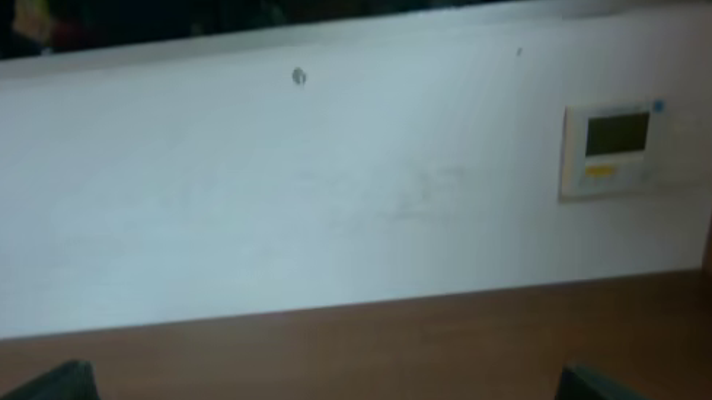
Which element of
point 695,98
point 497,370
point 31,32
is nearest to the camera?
point 497,370

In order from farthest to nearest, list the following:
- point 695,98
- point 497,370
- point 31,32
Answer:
point 695,98
point 31,32
point 497,370

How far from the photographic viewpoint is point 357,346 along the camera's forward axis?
60.6cm

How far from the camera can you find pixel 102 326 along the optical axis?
2.229ft

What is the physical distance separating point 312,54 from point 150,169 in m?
0.261

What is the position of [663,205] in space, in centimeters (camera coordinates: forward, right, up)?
(68.7, 43.0, -0.9)

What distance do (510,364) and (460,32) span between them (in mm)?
402

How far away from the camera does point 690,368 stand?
0.530m

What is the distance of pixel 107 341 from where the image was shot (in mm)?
653

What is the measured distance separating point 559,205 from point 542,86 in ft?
0.555

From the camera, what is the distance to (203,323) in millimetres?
679

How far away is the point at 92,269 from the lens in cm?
65.0

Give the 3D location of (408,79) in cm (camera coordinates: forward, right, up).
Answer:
(60.7, 6.5, 15.2)

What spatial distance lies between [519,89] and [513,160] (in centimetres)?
9.3

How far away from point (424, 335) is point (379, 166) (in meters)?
0.230

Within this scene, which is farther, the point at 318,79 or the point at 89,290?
the point at 89,290

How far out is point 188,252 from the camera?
25.77 inches

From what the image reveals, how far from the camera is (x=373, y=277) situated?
27.26 inches

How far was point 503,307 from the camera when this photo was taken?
66.8cm

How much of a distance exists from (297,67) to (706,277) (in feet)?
2.123

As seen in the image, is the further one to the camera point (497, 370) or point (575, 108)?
point (575, 108)

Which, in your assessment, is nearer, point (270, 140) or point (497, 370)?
point (497, 370)

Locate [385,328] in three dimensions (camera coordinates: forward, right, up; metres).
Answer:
(0.641, 0.039, -0.174)
